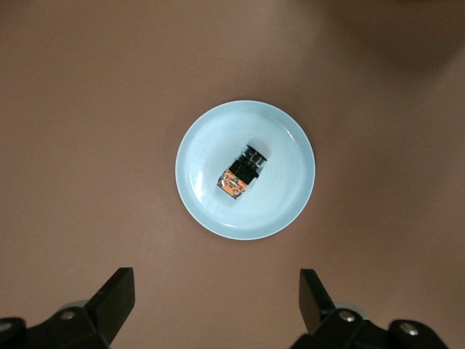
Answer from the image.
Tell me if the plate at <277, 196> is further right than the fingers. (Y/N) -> Y
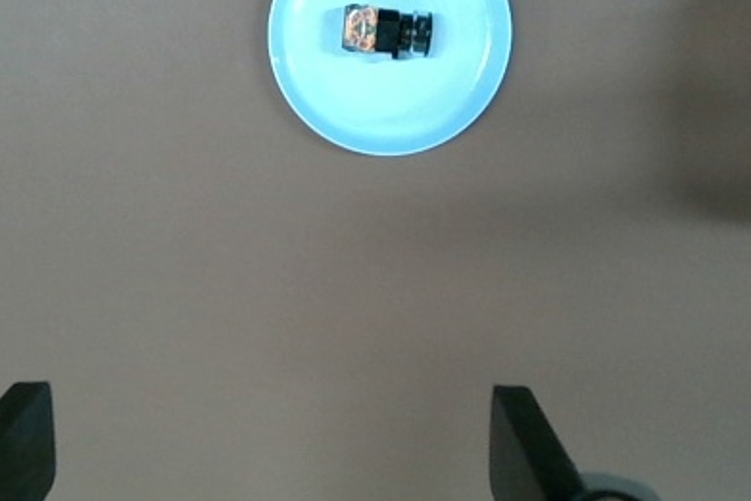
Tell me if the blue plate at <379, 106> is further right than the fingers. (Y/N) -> Y
